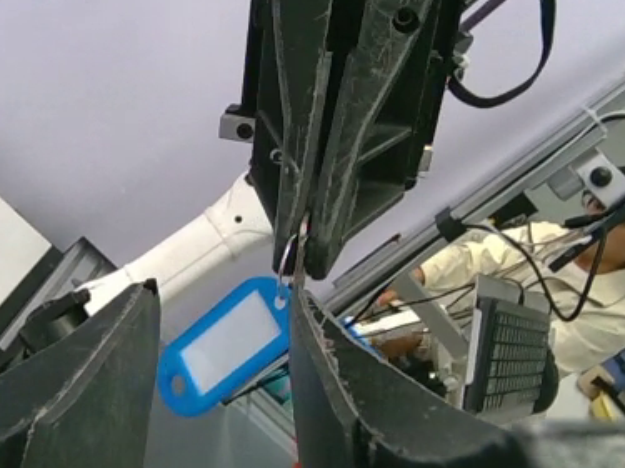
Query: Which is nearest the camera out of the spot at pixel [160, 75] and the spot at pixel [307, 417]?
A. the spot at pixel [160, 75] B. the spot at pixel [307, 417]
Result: B
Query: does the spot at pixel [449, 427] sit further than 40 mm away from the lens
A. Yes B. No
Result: A
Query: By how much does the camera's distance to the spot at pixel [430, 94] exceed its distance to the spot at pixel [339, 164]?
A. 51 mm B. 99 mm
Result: A
